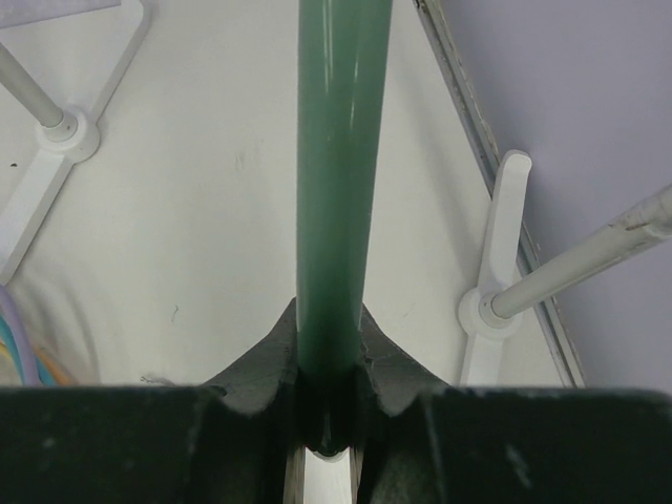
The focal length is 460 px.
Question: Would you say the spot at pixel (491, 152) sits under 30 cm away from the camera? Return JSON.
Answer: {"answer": false}

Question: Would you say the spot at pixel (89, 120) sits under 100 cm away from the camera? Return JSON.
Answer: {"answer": true}

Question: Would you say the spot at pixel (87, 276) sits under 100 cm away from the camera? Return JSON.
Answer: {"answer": true}

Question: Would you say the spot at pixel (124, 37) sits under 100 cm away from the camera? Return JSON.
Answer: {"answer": true}

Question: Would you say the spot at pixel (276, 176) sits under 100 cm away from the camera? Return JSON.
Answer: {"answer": true}

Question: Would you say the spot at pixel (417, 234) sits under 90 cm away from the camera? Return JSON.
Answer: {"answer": true}

